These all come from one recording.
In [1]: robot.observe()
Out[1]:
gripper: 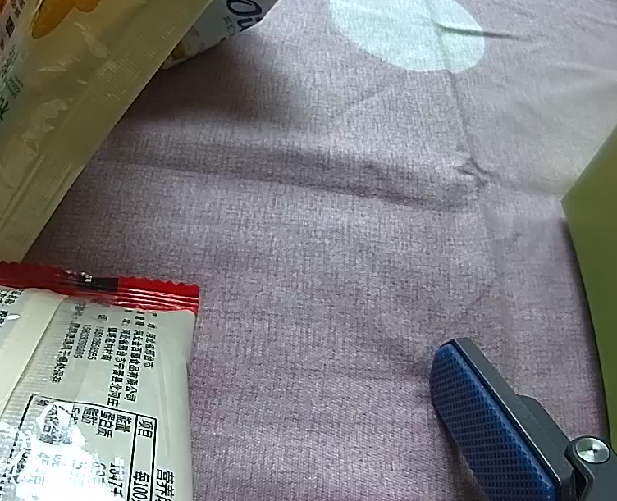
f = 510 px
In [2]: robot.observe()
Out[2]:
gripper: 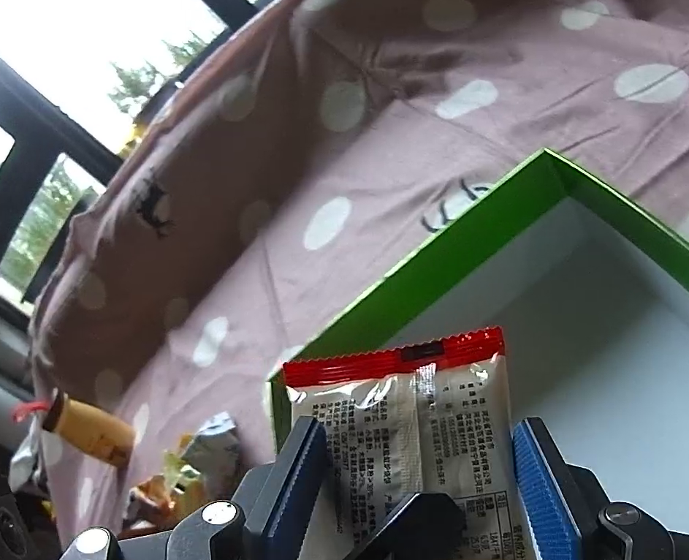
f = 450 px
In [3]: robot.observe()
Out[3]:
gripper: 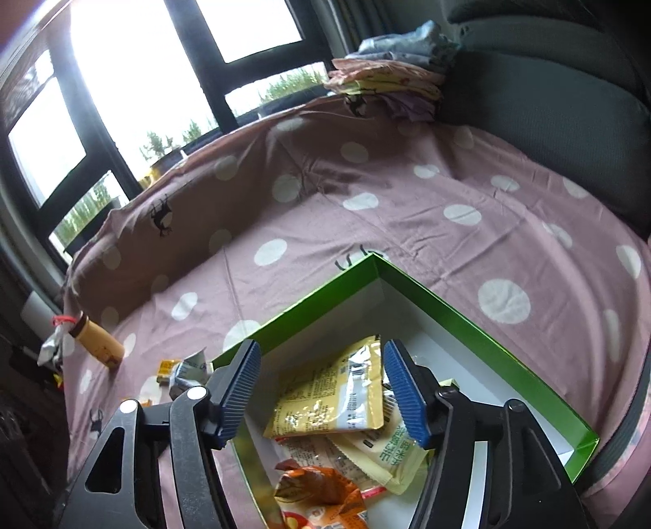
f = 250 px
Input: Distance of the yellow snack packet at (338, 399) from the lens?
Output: about 189 millimeters
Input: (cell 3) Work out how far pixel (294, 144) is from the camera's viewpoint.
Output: about 535 millimeters
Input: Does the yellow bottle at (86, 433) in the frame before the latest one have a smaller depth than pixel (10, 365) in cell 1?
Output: no
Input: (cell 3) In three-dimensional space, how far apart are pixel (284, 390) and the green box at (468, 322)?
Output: about 180 millimeters
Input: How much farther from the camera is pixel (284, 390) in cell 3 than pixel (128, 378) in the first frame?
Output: 144 millimeters
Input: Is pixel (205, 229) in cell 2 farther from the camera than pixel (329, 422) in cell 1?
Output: yes
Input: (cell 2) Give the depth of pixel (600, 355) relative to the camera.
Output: about 191 millimeters
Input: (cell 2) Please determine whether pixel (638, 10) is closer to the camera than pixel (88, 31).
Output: yes
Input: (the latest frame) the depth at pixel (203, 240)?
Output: about 557 millimeters
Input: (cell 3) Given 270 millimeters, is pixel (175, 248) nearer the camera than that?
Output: no
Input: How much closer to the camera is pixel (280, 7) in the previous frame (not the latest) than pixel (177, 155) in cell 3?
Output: 440 millimeters
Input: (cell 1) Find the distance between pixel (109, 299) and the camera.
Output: about 107 millimeters
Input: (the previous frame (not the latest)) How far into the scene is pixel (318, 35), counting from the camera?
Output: about 554 millimeters
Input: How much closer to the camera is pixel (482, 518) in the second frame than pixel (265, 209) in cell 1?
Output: 30 millimeters
